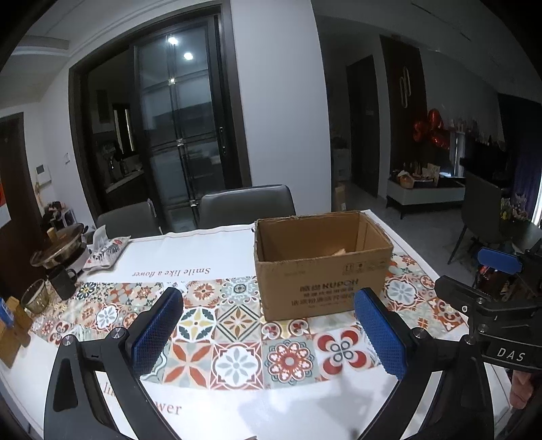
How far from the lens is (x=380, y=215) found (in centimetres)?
228.0

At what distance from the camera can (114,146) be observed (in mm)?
2356

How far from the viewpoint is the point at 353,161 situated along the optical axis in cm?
332.0

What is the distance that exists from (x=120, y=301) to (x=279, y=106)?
1.389 meters

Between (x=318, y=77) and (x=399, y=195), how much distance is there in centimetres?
166.2

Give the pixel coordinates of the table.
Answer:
(298,413)

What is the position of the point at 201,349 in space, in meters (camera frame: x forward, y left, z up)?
(0.331, 0.125, -0.225)

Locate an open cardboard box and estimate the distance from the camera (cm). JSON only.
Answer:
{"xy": [321, 274], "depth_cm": 31.9}

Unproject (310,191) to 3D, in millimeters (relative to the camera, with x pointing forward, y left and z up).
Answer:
(1541, -321, 298)

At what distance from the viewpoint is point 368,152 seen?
2720 millimetres

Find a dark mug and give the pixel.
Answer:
(63, 280)

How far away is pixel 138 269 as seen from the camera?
576 millimetres

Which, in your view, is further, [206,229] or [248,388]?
[206,229]

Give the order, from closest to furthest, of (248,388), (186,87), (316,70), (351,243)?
(248,388) < (351,243) < (316,70) < (186,87)

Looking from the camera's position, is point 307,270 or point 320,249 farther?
point 320,249

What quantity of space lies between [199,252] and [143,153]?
1297 millimetres

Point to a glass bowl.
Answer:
(34, 296)

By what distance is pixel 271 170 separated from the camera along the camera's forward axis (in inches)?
57.16

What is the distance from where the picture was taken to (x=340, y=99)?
9.701 feet

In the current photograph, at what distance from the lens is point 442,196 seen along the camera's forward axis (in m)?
1.982

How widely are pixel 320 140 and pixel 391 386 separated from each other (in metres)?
1.462

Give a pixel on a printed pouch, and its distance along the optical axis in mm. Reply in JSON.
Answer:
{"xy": [105, 250], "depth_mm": 587}

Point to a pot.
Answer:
(58, 248)
